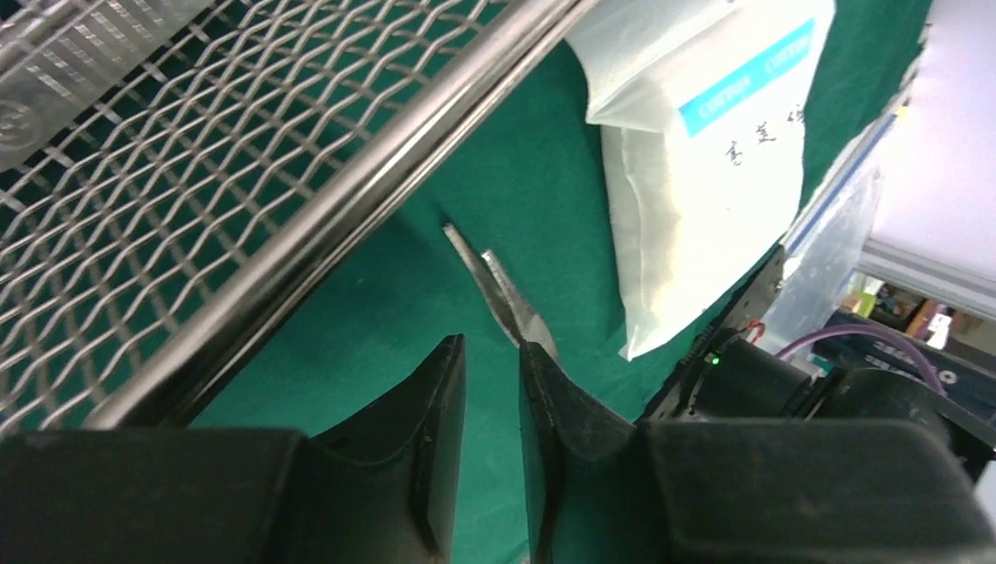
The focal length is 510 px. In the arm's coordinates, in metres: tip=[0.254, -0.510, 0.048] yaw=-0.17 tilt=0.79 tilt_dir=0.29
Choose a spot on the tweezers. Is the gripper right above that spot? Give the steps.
Tweezers: at (489, 275)
Going straight down, the gripper lands at: (439, 311)
Error right in the picture ≈ 0.018 m
Error up in the picture ≈ 0.007 m
Picture right, in the arm's axes = (cos(yaw), sin(yaw)) = (cos(-0.17), sin(-0.17)) = (0.986, -0.169)
Picture up, in the arm's axes = (-sin(yaw), cos(yaw)) = (0.169, 0.986)
Move = error right × picture right + error up × picture up = 0.018 × (0.986, -0.169) + 0.007 × (0.169, 0.986) = (0.019, 0.004) m
Target = tip + move = (0.254, -0.510) + (0.019, 0.004) = (0.273, -0.506) m
Distance to move = √(0.019² + 0.004²) = 0.019 m
Lined up (within 0.02 m)? 0.019 < 0.02, so yes
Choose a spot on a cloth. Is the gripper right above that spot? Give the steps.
Cloth: at (517, 187)
Going straight down, the gripper lands at: (439, 311)
Error right in the picture ≈ 0.032 m
Error up in the picture ≈ 0.035 m
Picture right, in the arm's axes = (cos(yaw), sin(yaw)) = (cos(-0.17), sin(-0.17)) = (0.986, -0.169)
Picture up, in the arm's axes = (-sin(yaw), cos(yaw)) = (0.169, 0.986)
Move = error right × picture right + error up × picture up = 0.032 × (0.986, -0.169) + 0.035 × (0.169, 0.986) = (0.037, 0.029) m
Target = tip + move = (0.254, -0.510) + (0.037, 0.029) = (0.291, -0.481) m
Distance to move = √(0.037² + 0.029²) = 0.047 m
Lined up (within 0.02 m)? 0.047 ≥ 0.02, so no
